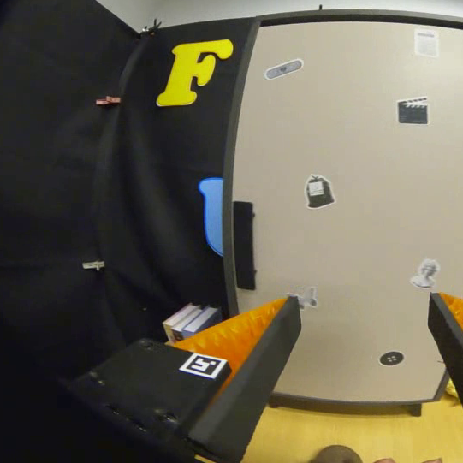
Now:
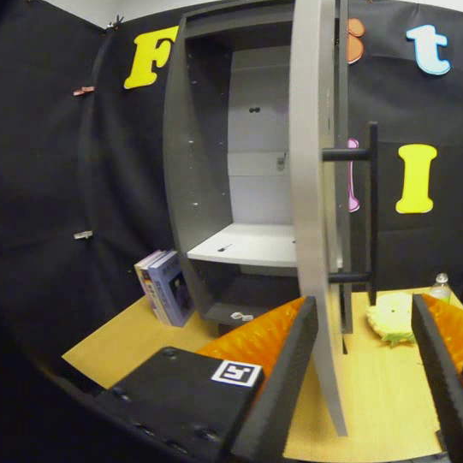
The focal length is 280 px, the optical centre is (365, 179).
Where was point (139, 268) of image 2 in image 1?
[170, 327]
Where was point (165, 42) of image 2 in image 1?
[209, 57]
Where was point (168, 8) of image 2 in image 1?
[213, 19]
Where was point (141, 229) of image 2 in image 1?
[165, 272]
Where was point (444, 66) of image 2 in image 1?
out of view
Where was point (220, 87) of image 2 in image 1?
hidden
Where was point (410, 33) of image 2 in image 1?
out of view
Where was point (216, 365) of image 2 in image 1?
on the gripper
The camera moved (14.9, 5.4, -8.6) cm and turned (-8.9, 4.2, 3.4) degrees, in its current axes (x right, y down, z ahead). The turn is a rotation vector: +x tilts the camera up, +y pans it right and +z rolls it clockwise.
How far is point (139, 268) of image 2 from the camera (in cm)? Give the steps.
In image 1: (170, 327)
Lens distortion: too large to triangulate
Estimated depth ≈ 50.5 cm
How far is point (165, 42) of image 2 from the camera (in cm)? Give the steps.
In image 1: (209, 57)
Lens distortion: too large to triangulate
Estimated depth ≈ 75.4 cm
